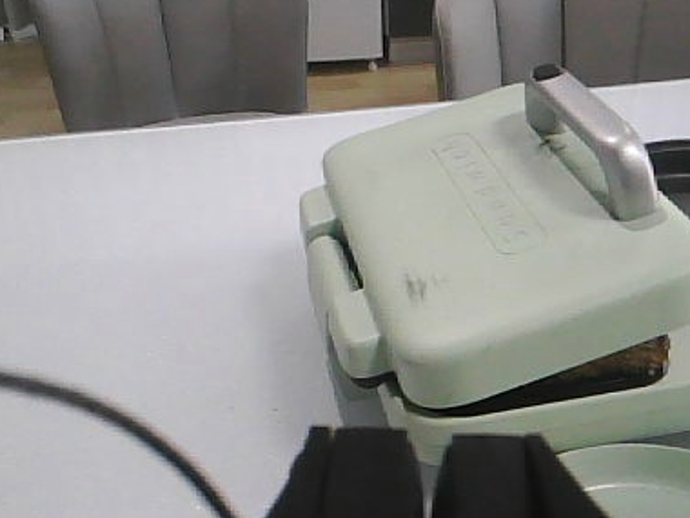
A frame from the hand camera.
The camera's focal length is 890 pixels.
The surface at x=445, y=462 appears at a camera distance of 10.9 cm.
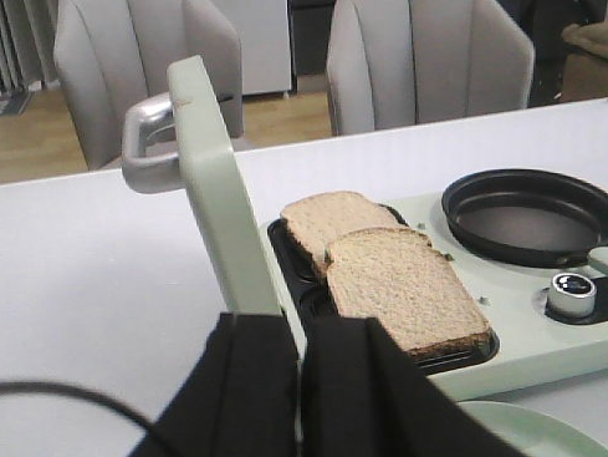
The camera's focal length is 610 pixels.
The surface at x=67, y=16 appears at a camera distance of 149.9 cm.
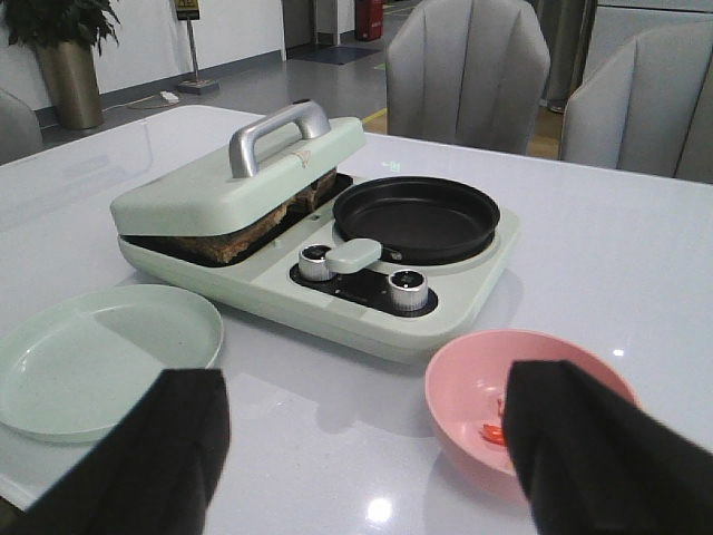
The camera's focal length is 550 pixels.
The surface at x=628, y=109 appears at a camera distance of 118.5 cm.
